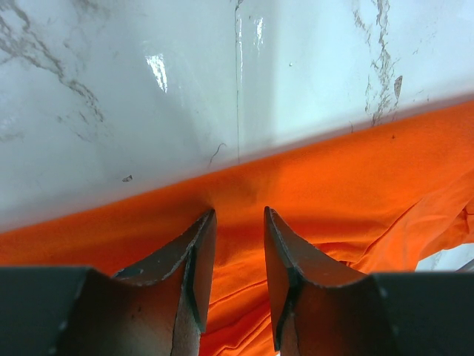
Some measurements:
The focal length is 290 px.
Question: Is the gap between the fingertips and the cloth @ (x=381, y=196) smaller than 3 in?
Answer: No.

